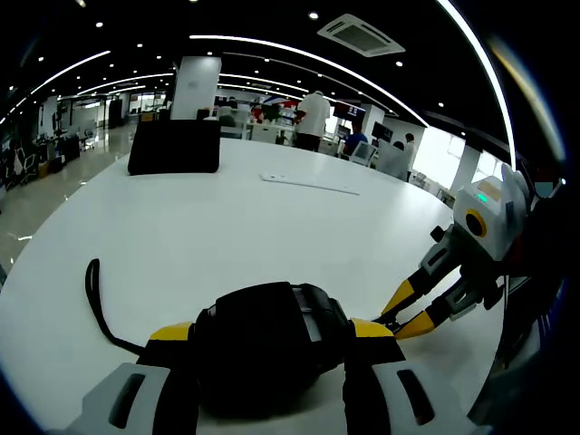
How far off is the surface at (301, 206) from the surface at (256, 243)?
14.1 cm
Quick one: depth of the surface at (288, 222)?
29.1 cm
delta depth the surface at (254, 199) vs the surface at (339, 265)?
9.7 cm
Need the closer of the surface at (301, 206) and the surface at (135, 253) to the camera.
the surface at (135, 253)
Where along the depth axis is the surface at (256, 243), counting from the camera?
23.6 cm
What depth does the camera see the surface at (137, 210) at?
23.5 cm
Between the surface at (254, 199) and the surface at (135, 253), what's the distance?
21.1 cm
